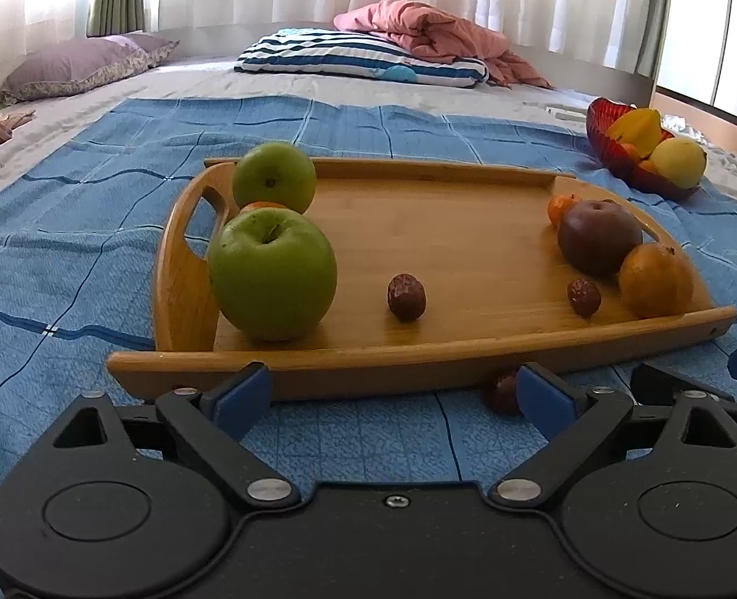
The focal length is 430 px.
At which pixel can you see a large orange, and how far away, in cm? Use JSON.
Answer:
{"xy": [655, 281], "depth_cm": 21.4}

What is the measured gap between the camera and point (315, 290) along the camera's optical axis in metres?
0.183

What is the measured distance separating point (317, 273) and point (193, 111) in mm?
508

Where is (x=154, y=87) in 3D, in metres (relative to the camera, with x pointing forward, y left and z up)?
(0.829, 0.522, 0.487)

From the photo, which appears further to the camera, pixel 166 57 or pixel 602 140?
pixel 166 57

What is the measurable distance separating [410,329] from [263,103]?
19.51 inches

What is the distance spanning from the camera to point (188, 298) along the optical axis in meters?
0.197

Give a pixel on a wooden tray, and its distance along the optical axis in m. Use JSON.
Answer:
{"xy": [456, 247], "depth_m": 0.292}

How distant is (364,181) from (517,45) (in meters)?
1.529

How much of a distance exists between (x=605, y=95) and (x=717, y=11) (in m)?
0.716

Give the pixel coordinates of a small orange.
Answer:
(262, 204)

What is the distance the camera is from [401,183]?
1.224ft

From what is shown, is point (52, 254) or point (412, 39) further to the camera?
point (412, 39)

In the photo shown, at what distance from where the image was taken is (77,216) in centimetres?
29.2

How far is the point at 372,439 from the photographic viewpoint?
0.552ft

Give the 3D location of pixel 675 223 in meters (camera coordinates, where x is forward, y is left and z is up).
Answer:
(0.371, -0.333, 0.077)

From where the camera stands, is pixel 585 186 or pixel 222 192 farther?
pixel 585 186

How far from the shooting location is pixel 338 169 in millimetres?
367

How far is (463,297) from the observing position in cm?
24.6

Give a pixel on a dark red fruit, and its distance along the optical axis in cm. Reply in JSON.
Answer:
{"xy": [598, 238], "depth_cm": 25.7}

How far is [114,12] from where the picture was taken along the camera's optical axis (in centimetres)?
109.1
